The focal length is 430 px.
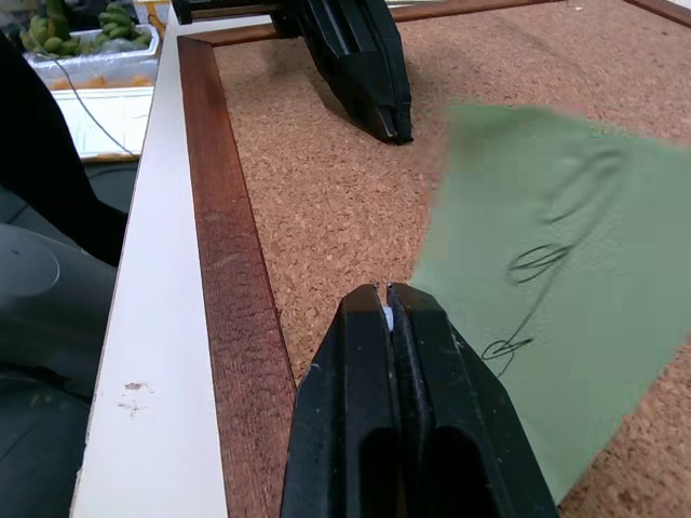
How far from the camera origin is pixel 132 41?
137.1 centimetres

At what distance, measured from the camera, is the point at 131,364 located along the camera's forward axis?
11.6 centimetres

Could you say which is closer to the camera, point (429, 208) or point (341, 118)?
point (429, 208)

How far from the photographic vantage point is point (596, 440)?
0.085 meters

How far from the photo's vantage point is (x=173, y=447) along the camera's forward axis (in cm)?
10.1

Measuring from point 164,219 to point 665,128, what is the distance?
19.6 centimetres

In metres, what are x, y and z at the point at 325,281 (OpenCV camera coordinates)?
(-0.004, 0.006, 0.118)

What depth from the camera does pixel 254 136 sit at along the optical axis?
168mm

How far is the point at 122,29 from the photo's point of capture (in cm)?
134.1

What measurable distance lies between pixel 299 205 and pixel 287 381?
6.3 cm

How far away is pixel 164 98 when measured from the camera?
0.207 m

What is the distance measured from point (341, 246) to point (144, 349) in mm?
63

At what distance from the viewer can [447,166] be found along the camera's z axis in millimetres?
149

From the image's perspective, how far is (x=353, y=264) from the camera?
0.399 feet

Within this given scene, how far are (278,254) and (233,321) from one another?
0.026m

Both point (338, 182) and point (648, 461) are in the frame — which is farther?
point (338, 182)

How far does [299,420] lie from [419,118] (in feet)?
0.474

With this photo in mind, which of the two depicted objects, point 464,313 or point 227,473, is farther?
point 464,313

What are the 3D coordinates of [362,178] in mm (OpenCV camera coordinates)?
(8, -28, 148)

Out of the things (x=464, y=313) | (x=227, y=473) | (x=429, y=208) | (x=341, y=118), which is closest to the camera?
(x=227, y=473)

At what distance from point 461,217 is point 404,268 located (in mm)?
25

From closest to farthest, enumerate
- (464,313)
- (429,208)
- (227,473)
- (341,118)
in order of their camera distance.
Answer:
(227,473)
(464,313)
(429,208)
(341,118)

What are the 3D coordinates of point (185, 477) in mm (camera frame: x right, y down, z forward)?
(-36, 50, 97)
